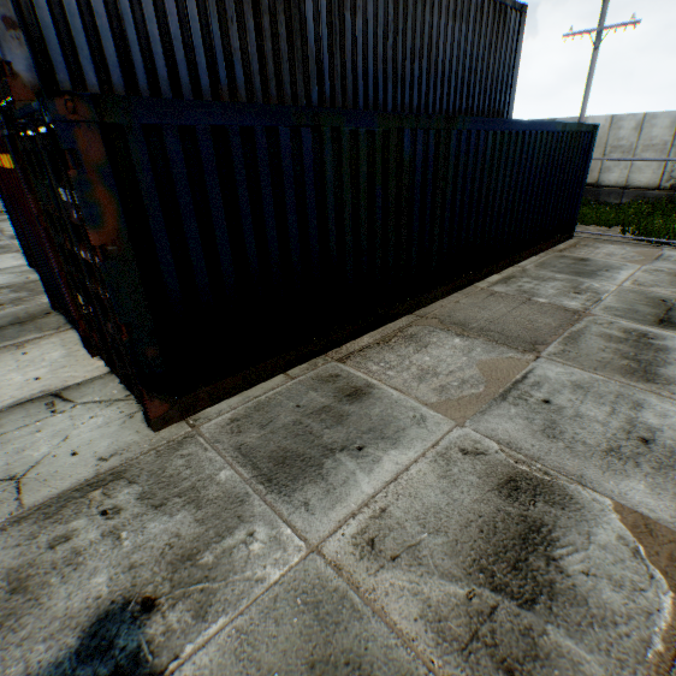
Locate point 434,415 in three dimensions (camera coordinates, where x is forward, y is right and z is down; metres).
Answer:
(4.12, 1.06, 0.85)

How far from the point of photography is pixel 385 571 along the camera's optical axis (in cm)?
262

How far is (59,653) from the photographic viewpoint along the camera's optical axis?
2319 millimetres

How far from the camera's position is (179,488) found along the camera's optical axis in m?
3.40

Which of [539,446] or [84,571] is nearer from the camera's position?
[84,571]

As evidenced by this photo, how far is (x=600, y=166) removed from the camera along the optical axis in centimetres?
1731

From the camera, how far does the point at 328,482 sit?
336cm

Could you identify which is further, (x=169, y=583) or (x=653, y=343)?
(x=653, y=343)

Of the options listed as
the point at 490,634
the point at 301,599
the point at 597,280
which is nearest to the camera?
the point at 490,634

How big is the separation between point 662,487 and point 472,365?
232cm

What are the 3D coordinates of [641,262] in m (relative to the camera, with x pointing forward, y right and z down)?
(8.86, 7.25, -1.78)

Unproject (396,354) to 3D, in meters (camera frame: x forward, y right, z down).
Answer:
(5.38, 0.83, 0.24)

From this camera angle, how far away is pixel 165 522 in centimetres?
309

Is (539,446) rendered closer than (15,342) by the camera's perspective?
Yes

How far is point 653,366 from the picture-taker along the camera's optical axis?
15.7ft

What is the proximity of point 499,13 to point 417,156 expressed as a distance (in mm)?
7807

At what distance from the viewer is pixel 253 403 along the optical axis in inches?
177

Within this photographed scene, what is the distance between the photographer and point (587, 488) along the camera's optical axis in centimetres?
314

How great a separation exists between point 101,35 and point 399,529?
6.46 metres

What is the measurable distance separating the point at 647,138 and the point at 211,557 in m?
21.6

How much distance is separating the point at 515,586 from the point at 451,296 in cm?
554

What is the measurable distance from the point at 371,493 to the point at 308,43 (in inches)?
286

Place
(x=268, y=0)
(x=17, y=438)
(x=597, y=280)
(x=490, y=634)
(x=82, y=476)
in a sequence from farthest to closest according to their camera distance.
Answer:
(x=597, y=280), (x=268, y=0), (x=17, y=438), (x=82, y=476), (x=490, y=634)
